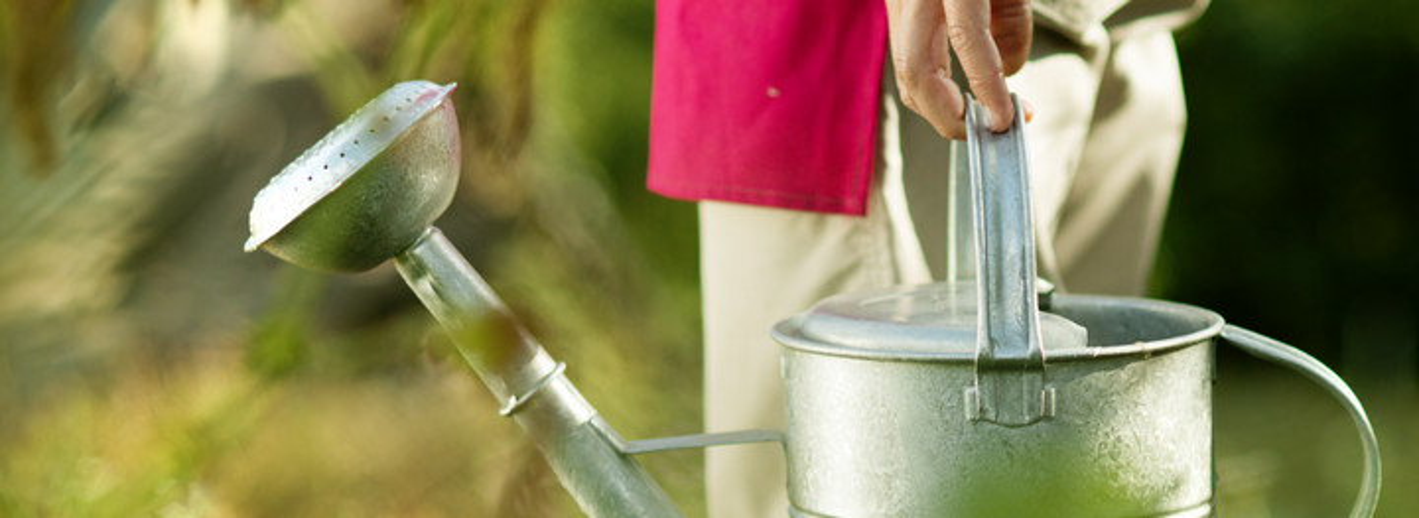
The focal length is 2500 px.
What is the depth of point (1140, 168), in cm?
166.7
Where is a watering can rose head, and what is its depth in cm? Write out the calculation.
Location: (363, 184)
Opposite edges: (247, 251), (454, 115)
Size in pixels = sqrt((454 - 247)^2 + (251 - 115)^2) = 248 px
Actual size: about 11.7 cm
Depth = focal length * actual size / size in pixels = 2500 * 11.7 / 248 = 117.9 cm
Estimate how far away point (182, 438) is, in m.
1.30
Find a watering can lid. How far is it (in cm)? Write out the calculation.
Location: (909, 322)
Opposite edges: (783, 325), (1082, 329)
Size in pixels = sqrt((1082 - 783)^2 + (329 - 325)^2) = 299 px
Actual size: about 15.0 cm
Depth = focal length * actual size / size in pixels = 2500 * 15.0 / 299 = 125.4 cm
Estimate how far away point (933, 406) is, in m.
1.19
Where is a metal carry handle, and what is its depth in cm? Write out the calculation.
Location: (1002, 274)
Opposite edges: (982, 105), (1013, 424)
Size in pixels = sqrt((1013 - 982)^2 + (424 - 105)^2) = 321 px
Actual size: about 14.9 cm
Depth = focal length * actual size / size in pixels = 2500 * 14.9 / 321 = 116.0 cm
